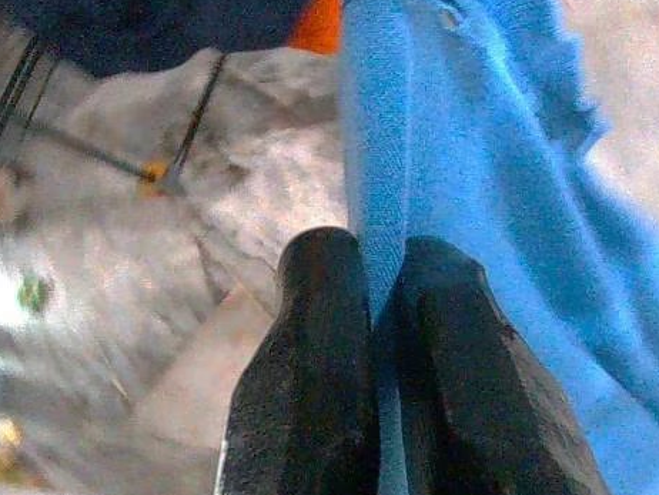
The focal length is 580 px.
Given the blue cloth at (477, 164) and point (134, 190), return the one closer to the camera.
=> The blue cloth at (477, 164), I think.
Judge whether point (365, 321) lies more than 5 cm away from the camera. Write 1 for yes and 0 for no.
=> 1
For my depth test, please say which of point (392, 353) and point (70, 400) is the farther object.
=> That's point (70, 400).
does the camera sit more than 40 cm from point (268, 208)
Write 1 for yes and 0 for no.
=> 1
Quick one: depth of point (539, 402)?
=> Close to 6.2 cm.
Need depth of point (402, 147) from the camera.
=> It's 9.3 cm away.
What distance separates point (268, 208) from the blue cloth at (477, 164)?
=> About 90.3 cm, straight-line.
